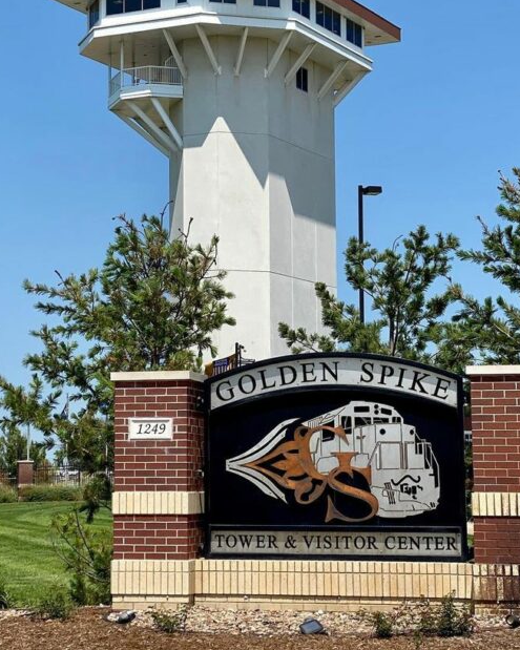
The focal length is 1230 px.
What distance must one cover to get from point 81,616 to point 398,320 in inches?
359

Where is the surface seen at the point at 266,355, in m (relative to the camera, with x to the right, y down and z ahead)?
(0.24, 1.20, 48.51)

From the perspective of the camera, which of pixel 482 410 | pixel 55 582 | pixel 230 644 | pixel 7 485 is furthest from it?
pixel 7 485

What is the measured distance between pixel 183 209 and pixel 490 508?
125 ft

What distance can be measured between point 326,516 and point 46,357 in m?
5.16

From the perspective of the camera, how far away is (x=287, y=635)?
40.1ft

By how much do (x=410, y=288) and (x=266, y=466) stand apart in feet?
22.9

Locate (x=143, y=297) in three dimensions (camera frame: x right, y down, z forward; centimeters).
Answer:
(-166, -39, 1742)

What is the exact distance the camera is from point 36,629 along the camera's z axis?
1242 centimetres

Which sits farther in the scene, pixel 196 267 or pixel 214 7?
pixel 214 7

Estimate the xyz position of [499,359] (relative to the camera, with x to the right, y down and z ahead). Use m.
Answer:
(3.14, 0.45, 16.31)

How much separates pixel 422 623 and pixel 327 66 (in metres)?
46.0

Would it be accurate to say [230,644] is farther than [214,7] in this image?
No

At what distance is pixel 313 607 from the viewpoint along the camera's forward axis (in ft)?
45.6

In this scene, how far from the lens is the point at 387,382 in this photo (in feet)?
46.3

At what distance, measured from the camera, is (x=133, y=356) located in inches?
681

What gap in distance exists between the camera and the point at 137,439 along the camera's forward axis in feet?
46.7

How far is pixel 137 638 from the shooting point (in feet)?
38.8

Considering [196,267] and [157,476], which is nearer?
[157,476]

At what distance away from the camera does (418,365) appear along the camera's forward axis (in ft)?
45.9

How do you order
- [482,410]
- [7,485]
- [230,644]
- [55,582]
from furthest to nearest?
[7,485] > [55,582] > [482,410] > [230,644]

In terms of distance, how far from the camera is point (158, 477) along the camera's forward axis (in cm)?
1415

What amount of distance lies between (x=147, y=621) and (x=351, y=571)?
94.6 inches
